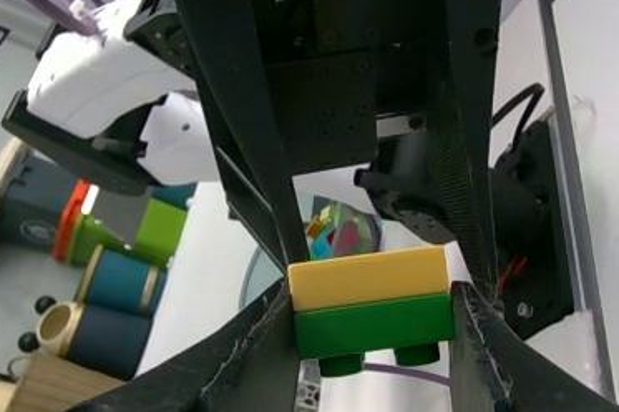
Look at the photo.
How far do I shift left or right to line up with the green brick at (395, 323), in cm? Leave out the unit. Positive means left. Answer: -0.4
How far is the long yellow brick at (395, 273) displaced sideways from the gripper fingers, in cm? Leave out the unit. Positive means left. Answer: -0.4
